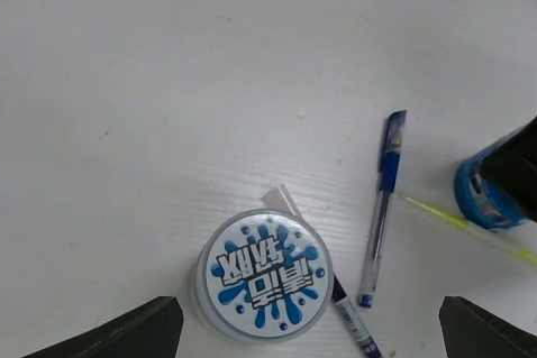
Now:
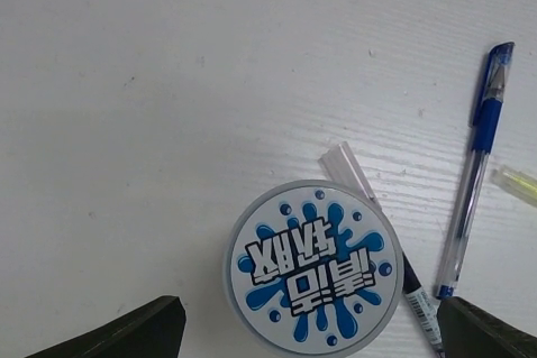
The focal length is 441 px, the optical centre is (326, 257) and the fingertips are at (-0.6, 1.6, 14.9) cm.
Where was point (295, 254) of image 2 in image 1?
[254, 263]
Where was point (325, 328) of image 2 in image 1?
[278, 317]
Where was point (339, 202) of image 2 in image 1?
[284, 224]
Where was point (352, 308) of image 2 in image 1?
[297, 301]
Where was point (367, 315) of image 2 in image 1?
[309, 307]
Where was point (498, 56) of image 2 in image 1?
[395, 120]
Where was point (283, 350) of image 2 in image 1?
[247, 335]
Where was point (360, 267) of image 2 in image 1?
[301, 271]
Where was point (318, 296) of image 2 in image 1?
[272, 294]
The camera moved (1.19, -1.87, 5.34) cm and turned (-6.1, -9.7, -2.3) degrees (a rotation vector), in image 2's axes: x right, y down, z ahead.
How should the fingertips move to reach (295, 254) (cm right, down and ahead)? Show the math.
In image 1: (254, 263)
Lens distortion: small
Without the rotation = (254, 263) rotated by (6.1, 9.7, 2.3) degrees = (330, 215)
Parallax in y = 215 − 254 = -39 px
Pixels from centre = 215 − 257 = -42 px
Depth = (focal length × move down − pixels from centre × move ahead) ÷ parallax = (441 × (-1.87) − (-42) × 5.34) ÷ (-39) = (-824.67 − (-224.28)) ÷ (-39) = -600.39 ÷ (-39) = 15.4 cm
Right of the camera = (x − centre x) × depth ÷ focal length = (295 − 326) × 15.4 ÷ 441 = -1.1 cm
Down from the camera = (y − centre y) × depth ÷ focal length = (254 − 257) × 15.4 ÷ 441 = -0.1 cm
Offset = (right, down, depth) − fingertips = (-1.1, -0.1, 15.4) − (-0.6, 1.6, 14.9) = (-0.5, -1.7, 0.5) cm
Between the fingers? no
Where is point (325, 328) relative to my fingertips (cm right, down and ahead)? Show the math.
In image 1: (278, 317)
Lens distortion: small
Without the rotation = (278, 317) rotated by (6.1, 9.7, 2.3) degrees = (352, 269)
Parallax in y = 269 − 328 = -59 px
Pixels from centre = 269 − 257 = 12 px
Depth = (focal length × move down − pixels from centre × move ahead) ÷ parallax = (441 × (-1.87) − 12 × 5.34) ÷ (-59) = (-824.67 − 64.08) ÷ (-59) = -888.75 ÷ (-59) = 15.1 cm
Right of the camera = (x − centre x) × depth ÷ focal length = (325 − 326) × 15.1 ÷ 441 = 0.0 cm
Down from the camera = (y − centre y) × depth ÷ focal length = (328 − 257) × 15.1 ÷ 441 = 2.4 cm
Offset = (right, down, depth) − fingertips = (0.0, 2.4, 15.1) − (-0.6, 1.6, 14.9) = (0.6, 0.8, 0.2) cm
Between the fingers? yes
